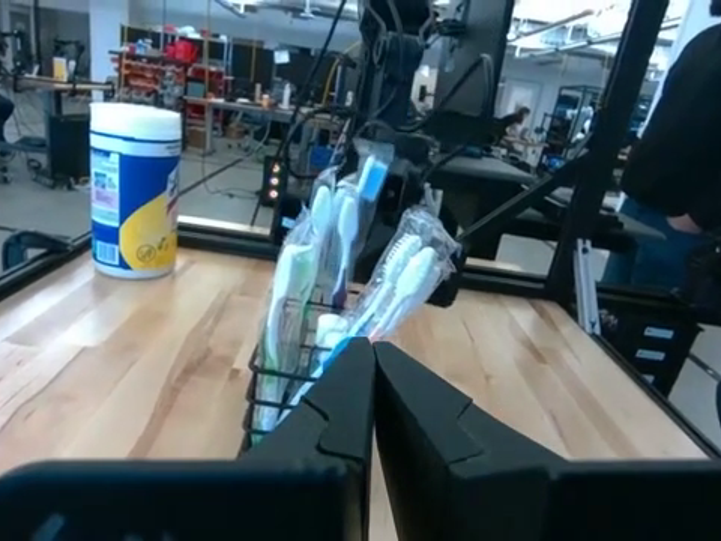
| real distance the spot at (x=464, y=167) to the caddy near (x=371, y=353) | 1335 mm. |
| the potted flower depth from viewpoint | Not visible. |
